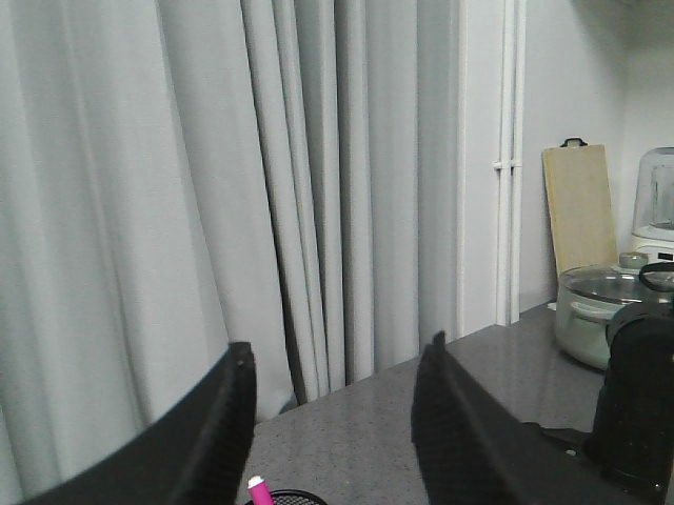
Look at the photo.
Q1. The pink pen relative to the end effector axis, up/down, as seen from the wrist camera?
A1. Down: 246 mm.

Q2. What's the z-distance of the pink pen from the camera?
A2. About 391 mm.

Q3. Operator check: the pink pen left or right of TCP?
A3. Left.

